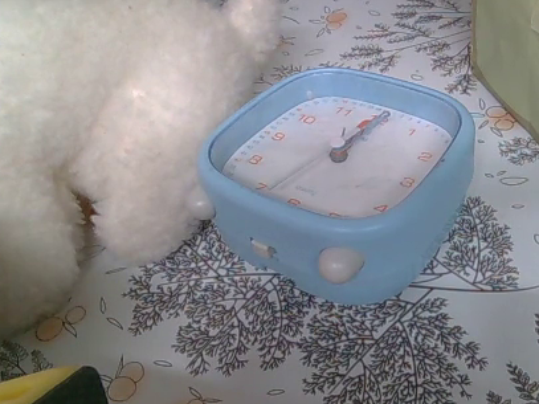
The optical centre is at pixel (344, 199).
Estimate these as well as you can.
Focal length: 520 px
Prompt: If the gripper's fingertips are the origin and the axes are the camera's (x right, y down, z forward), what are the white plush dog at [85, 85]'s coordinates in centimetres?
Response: [-9.3, -7.4, 8.6]

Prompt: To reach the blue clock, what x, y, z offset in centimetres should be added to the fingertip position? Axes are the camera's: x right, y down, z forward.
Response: [-0.5, -4.2, 9.4]

